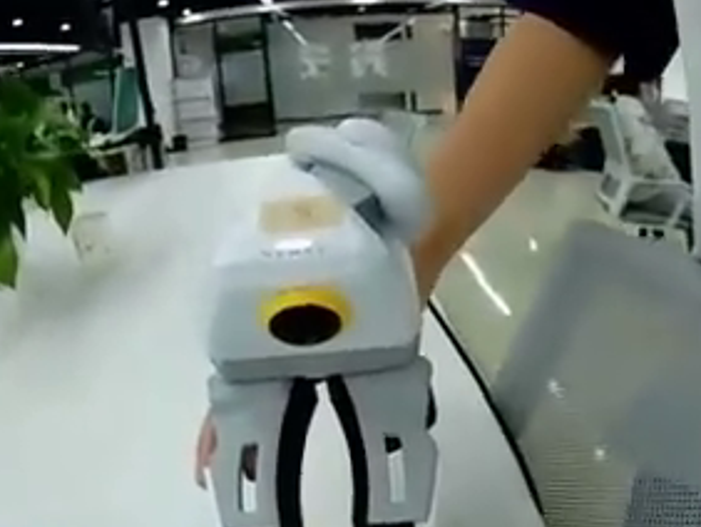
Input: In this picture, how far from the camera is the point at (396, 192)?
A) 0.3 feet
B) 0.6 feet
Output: B
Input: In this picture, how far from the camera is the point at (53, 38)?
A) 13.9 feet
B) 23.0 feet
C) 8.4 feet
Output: A
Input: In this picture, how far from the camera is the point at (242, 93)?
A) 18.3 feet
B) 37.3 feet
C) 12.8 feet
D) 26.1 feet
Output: A
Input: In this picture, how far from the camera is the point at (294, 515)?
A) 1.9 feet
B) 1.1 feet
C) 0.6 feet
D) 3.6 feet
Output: C
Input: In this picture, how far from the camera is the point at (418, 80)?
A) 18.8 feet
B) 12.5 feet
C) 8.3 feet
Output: A
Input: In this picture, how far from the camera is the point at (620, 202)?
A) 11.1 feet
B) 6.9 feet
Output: B
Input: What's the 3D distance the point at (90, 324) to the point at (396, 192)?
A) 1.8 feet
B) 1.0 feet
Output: A
